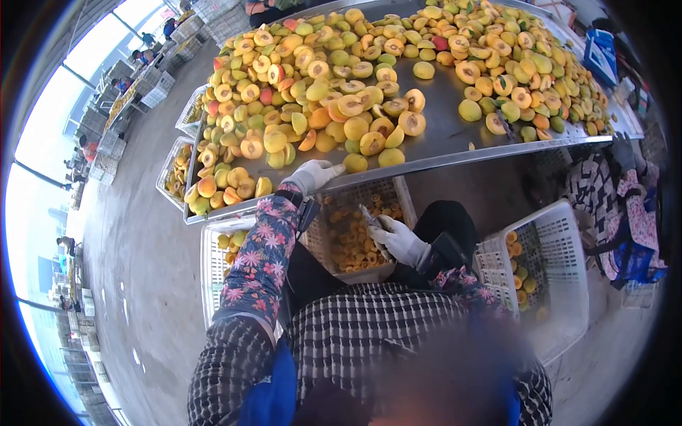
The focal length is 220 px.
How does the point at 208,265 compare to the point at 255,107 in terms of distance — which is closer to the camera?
the point at 255,107

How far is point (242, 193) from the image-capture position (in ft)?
1.863

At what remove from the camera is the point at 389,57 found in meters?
0.580

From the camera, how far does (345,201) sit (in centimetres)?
93.0

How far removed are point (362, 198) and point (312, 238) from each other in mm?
296

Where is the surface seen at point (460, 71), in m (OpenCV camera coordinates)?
(0.357, -0.411, 0.482)

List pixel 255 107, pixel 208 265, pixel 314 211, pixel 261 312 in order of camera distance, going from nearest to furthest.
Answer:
1. pixel 261 312
2. pixel 314 211
3. pixel 255 107
4. pixel 208 265

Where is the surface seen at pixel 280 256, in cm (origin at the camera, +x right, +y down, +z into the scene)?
(-10.2, 8.0, 36.0)

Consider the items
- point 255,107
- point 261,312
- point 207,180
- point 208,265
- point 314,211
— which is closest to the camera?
point 261,312

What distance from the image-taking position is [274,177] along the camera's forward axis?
612 mm

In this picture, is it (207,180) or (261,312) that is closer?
(261,312)

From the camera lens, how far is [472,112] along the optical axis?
0.460 metres

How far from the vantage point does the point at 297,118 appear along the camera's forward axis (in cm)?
51.7

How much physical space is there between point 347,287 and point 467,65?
717 mm

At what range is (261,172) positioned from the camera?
0.617 meters

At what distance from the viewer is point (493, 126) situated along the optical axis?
16.81 inches

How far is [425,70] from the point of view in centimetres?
52.0

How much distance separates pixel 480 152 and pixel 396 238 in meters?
0.278

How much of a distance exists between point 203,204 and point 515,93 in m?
0.975

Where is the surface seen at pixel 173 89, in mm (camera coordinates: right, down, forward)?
(-2194, -1578, 1919)

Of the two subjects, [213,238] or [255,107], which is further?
[213,238]

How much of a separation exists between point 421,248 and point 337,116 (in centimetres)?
35.4

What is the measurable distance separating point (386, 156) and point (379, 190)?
0.413 m
